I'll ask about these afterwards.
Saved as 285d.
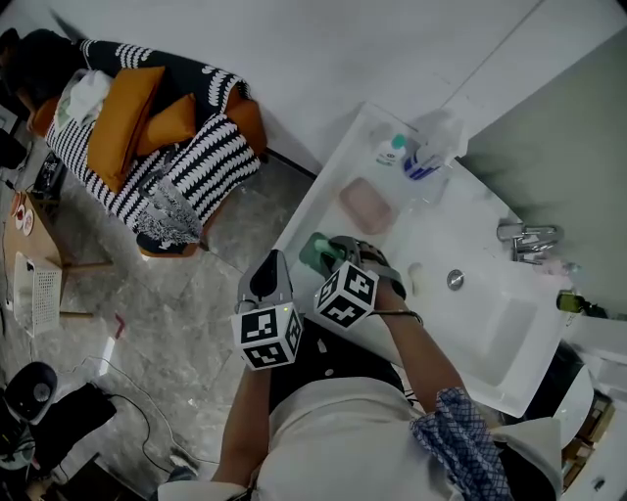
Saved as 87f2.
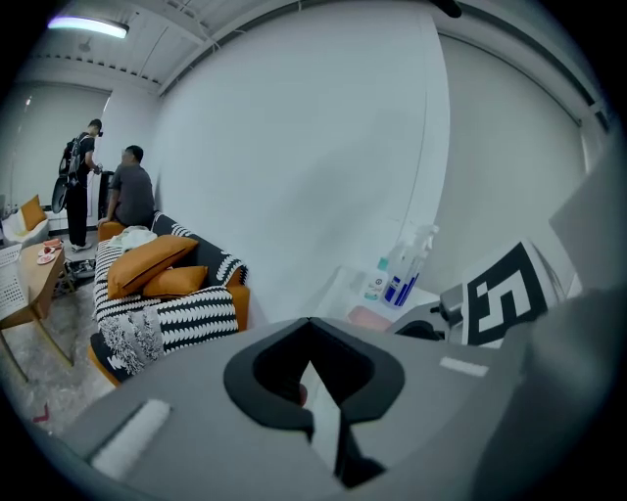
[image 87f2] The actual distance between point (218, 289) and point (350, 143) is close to 30.2 in.
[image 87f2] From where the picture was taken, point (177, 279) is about 21.5 in away.
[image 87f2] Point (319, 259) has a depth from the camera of 21.6 in.
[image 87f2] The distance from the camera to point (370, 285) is 14.7 in.
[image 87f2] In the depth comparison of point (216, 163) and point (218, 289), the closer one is point (218, 289).
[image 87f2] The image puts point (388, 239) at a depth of 17.7 in.
